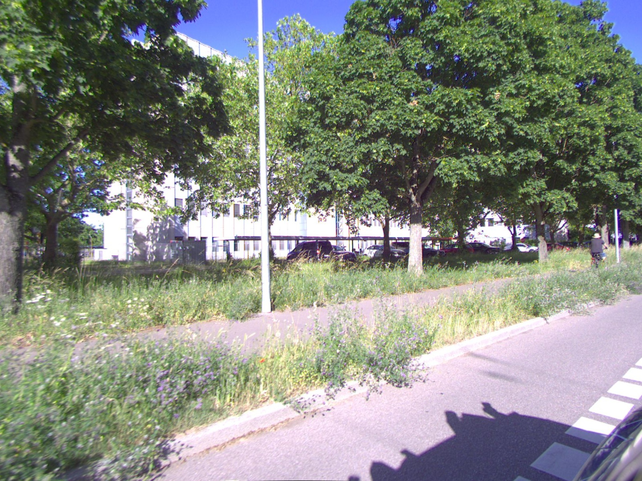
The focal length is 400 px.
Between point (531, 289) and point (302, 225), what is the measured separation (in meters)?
55.8

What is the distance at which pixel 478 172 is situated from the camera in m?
11.5

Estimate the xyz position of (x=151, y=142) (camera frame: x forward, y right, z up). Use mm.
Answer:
(7549, -3279, 1836)

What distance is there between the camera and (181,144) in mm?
7336

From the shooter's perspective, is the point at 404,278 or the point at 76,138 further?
the point at 404,278

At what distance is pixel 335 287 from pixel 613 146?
19.1 m

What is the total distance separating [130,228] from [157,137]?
4892cm

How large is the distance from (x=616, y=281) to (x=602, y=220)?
80.5 ft

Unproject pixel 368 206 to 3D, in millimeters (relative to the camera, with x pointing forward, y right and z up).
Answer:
(11784, 1401, 967)

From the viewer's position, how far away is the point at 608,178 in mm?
18626

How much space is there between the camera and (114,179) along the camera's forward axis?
55.6 ft

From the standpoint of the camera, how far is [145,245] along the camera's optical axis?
161ft

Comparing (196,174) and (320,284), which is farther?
(196,174)

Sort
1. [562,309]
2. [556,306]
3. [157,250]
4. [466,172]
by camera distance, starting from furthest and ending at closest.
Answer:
[157,250], [466,172], [562,309], [556,306]

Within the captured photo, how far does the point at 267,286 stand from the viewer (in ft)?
26.5

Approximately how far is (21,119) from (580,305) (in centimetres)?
1097

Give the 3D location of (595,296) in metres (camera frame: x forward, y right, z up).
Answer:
(9.33, 6.20, -1.23)

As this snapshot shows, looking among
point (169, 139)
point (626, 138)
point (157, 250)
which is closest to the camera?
point (169, 139)

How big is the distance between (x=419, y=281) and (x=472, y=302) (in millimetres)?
3888

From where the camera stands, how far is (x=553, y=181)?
21051 mm

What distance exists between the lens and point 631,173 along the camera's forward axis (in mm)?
18862

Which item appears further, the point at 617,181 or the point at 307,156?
the point at 617,181

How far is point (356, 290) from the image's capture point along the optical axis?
33.1 feet
